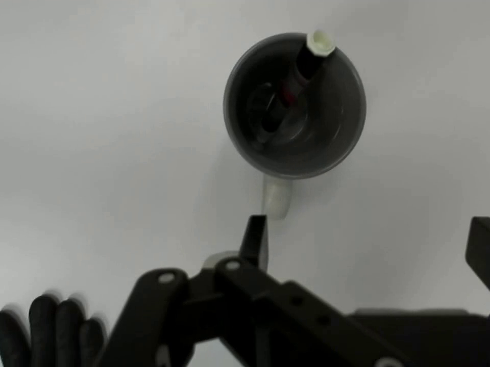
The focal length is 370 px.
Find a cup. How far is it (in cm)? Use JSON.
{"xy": [319, 140], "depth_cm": 28.6}
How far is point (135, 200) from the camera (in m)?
0.34
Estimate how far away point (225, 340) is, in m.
0.12
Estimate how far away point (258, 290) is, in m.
0.10
